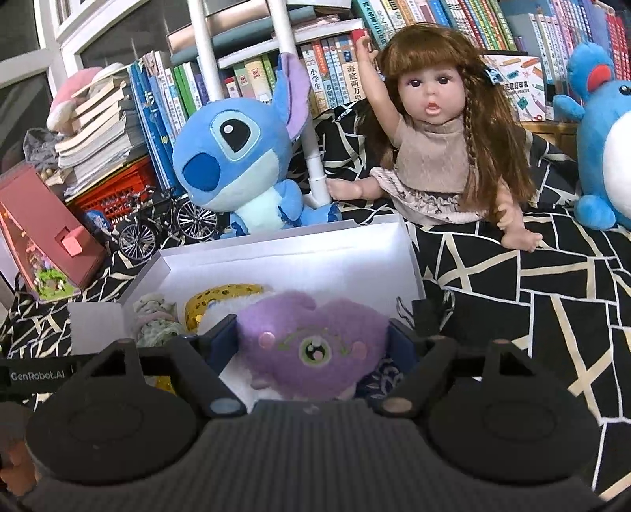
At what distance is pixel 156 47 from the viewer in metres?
0.539

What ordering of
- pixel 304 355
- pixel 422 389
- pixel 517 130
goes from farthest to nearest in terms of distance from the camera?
pixel 517 130 → pixel 304 355 → pixel 422 389

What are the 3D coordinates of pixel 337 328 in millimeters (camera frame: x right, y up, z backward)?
(11, -33, -124)

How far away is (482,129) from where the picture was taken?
0.230 m

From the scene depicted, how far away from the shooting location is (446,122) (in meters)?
0.242

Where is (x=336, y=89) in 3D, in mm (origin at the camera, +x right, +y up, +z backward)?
(33, 219, -352)

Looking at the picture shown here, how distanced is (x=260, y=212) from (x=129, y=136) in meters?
0.257

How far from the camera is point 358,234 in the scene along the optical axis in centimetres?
28.5

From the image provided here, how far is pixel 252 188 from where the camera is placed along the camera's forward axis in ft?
0.957

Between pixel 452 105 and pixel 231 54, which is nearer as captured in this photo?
pixel 452 105

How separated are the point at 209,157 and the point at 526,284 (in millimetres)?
311

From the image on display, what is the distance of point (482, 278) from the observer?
0.737ft

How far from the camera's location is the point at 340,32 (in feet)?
0.966

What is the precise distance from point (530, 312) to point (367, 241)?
16.7 cm

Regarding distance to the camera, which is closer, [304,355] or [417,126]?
[304,355]

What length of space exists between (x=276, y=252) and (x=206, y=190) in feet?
0.322

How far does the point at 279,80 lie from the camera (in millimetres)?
284
